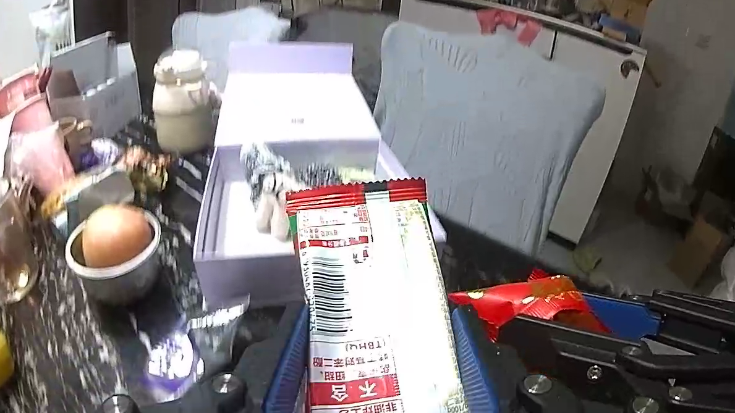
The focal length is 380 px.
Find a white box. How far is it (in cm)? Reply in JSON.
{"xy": [236, 258], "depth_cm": 28.7}
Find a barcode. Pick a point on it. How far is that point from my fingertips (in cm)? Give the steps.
Where the fingertips would meet: at (377, 311), depth ≈ 13.1 cm
Barcode: at (329, 289), depth ≈ 12.3 cm
Ahead = object depth - fingertip depth = 12.3 - 13.1 = -0.8 cm
Right of the fingertips ≈ -1.6 cm
Down from the fingertips ≈ -0.9 cm
Total distance = sqrt(ahead^2 + right^2 + down^2) = sqrt((-0.8)^2 + (-1.6)^2 + (-0.9)^2) = 2.0 cm
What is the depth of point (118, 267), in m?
0.257
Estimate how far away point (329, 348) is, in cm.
11.0
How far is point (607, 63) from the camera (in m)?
1.254
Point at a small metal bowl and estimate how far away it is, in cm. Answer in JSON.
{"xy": [123, 284], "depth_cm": 26.8}
